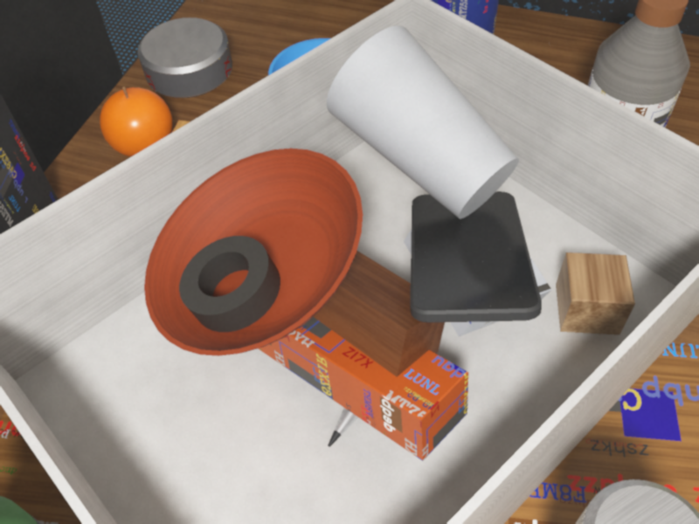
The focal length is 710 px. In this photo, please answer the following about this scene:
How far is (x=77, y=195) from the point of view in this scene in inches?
17.33

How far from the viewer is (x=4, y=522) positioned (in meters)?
0.312

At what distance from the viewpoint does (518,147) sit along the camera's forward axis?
0.563m

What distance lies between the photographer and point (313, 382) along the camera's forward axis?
0.451 meters

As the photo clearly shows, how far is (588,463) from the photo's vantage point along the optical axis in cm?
44.6

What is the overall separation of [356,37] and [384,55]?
10.5 centimetres

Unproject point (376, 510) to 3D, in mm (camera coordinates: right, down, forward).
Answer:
(16, 151, 432)

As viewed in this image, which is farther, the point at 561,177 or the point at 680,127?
the point at 680,127

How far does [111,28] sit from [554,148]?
1588 millimetres

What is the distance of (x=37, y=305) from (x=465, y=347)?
0.290m

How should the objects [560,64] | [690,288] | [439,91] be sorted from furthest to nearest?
1. [560,64]
2. [439,91]
3. [690,288]

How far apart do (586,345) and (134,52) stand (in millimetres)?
1556

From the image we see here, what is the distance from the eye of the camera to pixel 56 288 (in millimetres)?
473

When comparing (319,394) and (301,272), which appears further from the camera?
(319,394)

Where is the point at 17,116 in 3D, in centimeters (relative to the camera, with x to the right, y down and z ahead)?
(-40.4, -17.7, 86.7)

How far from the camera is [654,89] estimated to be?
492 mm

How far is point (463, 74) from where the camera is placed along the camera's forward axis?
56.2cm
